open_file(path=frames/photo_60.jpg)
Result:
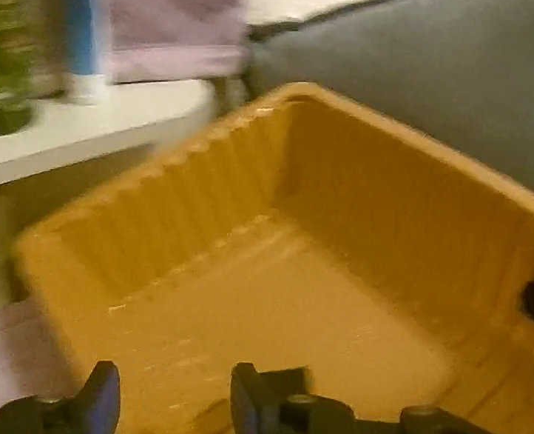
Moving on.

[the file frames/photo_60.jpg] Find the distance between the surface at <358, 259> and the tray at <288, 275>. 1.6 inches
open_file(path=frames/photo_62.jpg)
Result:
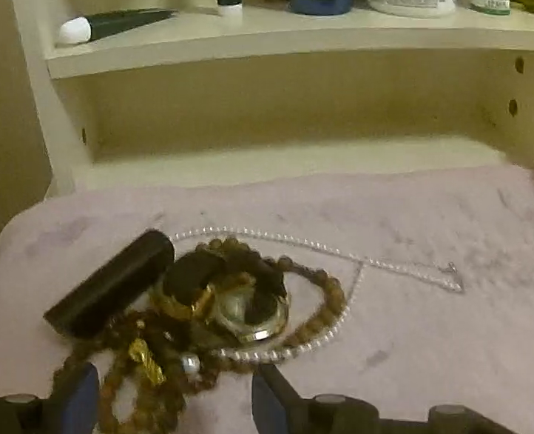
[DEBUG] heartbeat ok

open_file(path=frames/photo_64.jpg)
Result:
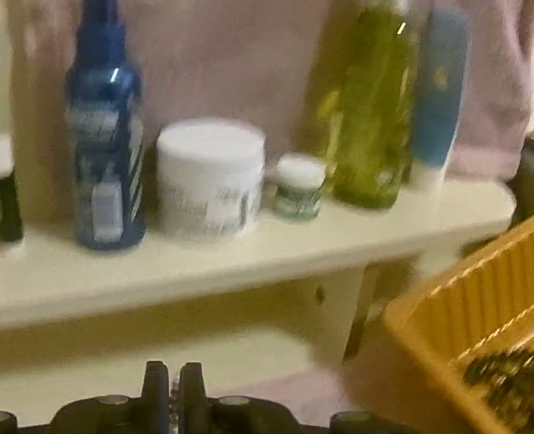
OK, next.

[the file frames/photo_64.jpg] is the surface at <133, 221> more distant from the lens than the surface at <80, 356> no
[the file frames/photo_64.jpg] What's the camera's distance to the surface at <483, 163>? 18.0 inches
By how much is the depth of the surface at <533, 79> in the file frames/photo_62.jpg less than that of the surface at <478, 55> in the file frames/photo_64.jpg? 2.3 inches
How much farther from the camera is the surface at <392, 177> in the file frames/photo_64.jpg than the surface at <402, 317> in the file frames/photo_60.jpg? 3.5 inches
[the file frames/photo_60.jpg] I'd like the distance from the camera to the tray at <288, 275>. 12.5 inches
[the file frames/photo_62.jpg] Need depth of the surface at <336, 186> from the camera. 13.2 inches
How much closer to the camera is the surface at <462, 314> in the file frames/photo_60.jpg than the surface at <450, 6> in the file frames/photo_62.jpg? 1.9 inches
